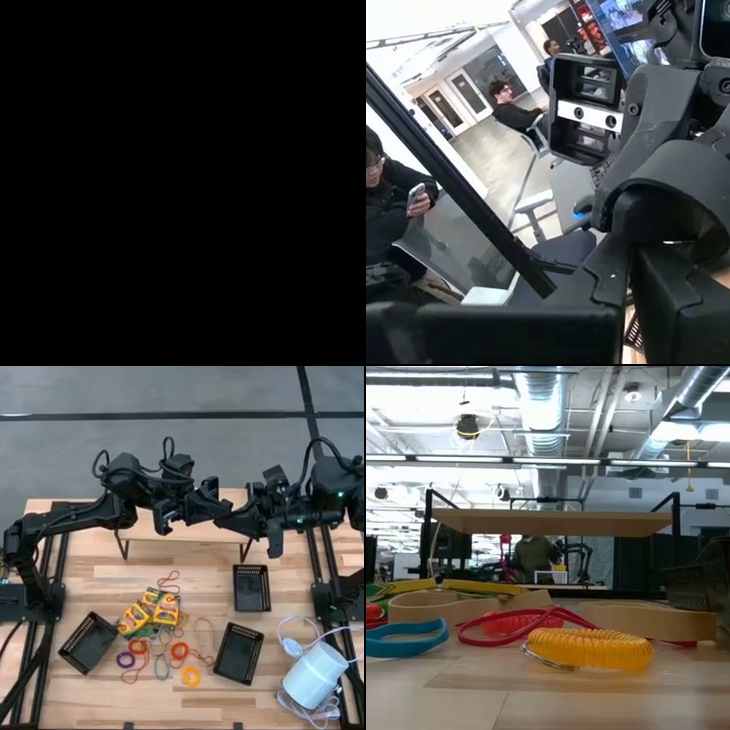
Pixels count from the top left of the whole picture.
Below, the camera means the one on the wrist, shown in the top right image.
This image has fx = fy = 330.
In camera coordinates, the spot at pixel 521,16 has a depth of 4.91 m.
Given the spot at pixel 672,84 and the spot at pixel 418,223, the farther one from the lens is the spot at pixel 418,223.
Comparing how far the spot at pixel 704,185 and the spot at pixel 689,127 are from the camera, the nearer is the spot at pixel 704,185.
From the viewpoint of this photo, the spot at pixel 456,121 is 5.13 m away.
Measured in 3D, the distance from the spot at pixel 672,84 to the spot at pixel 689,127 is 0.02 m.
